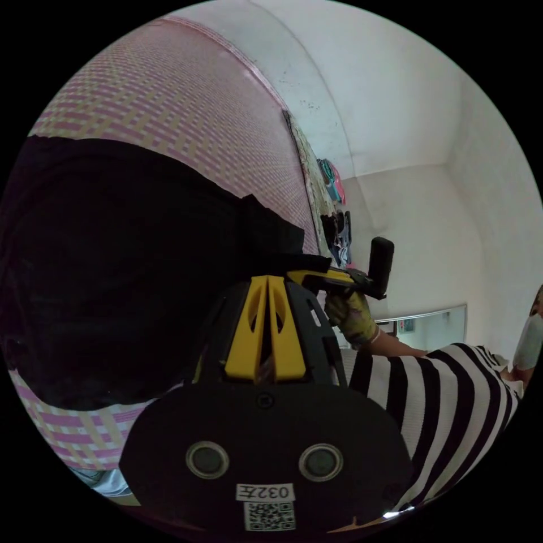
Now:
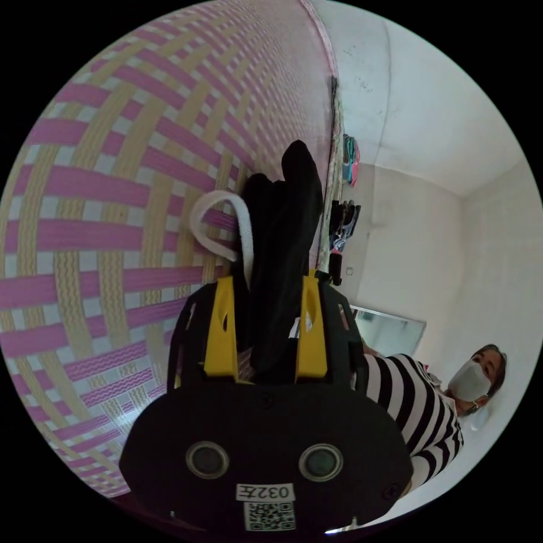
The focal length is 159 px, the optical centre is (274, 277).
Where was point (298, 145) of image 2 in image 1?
moved
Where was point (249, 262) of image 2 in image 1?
moved
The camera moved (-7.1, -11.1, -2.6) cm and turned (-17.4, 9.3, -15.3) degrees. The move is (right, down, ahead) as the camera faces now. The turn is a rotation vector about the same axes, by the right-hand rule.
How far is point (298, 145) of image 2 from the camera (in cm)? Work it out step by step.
In image 1: it moved, so can't triangulate
Depth ≈ 12.7 cm
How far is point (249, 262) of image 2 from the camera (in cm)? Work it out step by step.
In image 1: it moved, so can't triangulate
Depth ≈ 12.9 cm
